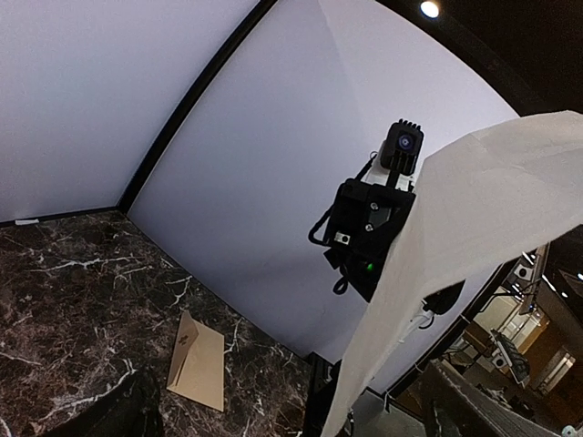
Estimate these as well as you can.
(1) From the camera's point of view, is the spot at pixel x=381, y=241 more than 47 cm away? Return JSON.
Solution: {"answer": false}
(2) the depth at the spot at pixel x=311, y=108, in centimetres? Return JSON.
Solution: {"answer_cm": 79.3}
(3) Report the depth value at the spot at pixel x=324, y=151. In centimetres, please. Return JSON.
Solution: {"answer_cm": 79.9}
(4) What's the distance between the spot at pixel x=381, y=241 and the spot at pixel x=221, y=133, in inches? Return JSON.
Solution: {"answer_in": 27.1}
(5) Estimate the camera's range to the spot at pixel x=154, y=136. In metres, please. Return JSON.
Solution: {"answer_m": 0.826}
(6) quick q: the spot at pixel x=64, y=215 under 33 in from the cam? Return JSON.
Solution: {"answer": true}
